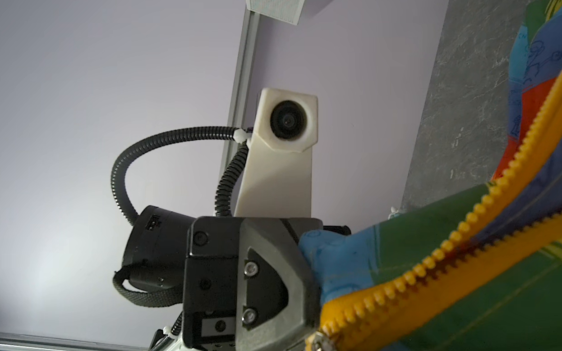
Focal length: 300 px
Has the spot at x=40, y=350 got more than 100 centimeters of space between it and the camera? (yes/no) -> no
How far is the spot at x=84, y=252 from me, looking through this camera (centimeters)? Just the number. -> 70.2
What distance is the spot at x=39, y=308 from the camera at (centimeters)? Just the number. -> 71.2
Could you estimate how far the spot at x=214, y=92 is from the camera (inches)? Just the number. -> 26.2
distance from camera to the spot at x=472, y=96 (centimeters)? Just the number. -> 44.1
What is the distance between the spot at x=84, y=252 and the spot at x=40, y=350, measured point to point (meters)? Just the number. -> 0.214
